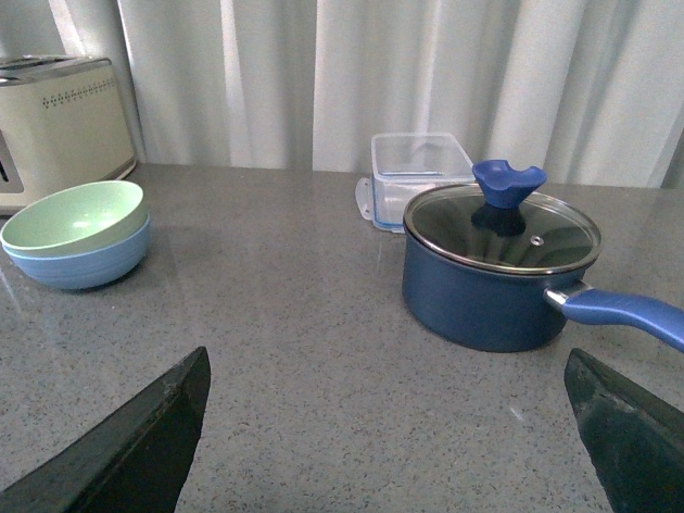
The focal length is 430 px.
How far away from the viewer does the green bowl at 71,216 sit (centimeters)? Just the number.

49.4

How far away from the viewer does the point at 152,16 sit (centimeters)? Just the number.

67.0

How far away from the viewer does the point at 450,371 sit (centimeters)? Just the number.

35.4

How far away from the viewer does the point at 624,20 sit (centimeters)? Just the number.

62.6

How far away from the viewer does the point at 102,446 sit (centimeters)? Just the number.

6.7

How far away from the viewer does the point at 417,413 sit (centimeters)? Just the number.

31.7

